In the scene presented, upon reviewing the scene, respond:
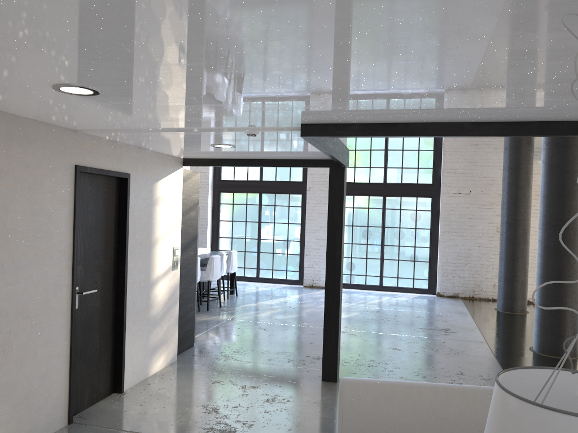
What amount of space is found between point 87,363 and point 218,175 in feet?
28.6

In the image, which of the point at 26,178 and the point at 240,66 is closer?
the point at 240,66

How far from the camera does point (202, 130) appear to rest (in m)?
3.61

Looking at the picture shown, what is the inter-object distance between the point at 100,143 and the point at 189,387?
2411mm

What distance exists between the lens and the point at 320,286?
11698mm

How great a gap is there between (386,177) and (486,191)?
2.18 meters

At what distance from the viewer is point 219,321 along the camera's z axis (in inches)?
305

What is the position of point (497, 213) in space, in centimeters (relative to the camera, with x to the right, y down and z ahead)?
(448, -22, 1074)

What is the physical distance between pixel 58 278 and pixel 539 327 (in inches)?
229

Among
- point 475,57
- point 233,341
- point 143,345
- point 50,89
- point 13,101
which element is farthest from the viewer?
point 233,341

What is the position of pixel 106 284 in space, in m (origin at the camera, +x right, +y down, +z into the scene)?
(-1.61, 0.53, 4.41)

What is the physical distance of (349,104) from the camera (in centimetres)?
262

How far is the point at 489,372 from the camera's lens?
18.4ft

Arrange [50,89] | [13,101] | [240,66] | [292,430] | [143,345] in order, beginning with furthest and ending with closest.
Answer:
[143,345] > [292,430] > [13,101] > [50,89] > [240,66]

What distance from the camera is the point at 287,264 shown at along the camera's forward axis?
1222 cm

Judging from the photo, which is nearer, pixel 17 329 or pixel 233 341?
pixel 17 329

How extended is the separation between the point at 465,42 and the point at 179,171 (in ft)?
14.1

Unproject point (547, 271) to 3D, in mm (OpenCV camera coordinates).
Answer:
(3330, 610, 6455)

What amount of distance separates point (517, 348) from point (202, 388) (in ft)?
14.4

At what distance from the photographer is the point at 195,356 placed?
19.1 ft

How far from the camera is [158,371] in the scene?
17.2 ft

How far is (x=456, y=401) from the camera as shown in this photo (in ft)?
8.76
